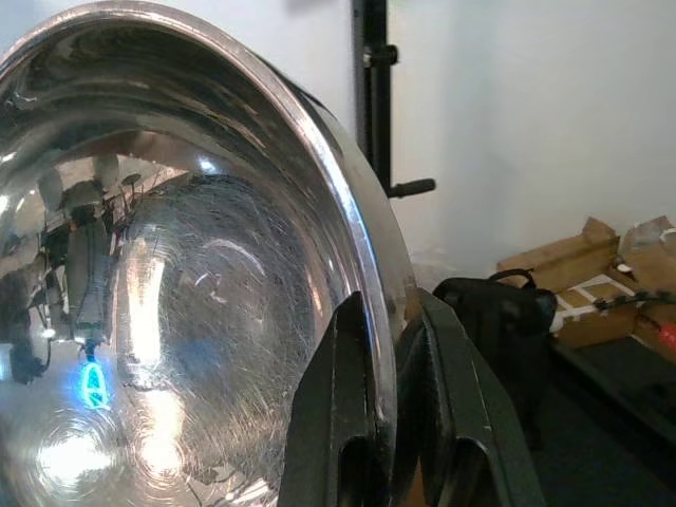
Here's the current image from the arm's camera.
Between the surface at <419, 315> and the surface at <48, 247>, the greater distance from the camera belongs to the surface at <48, 247>.
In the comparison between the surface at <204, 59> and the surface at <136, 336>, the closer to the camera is the surface at <204, 59>.
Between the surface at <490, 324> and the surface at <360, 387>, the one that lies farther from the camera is the surface at <490, 324>.
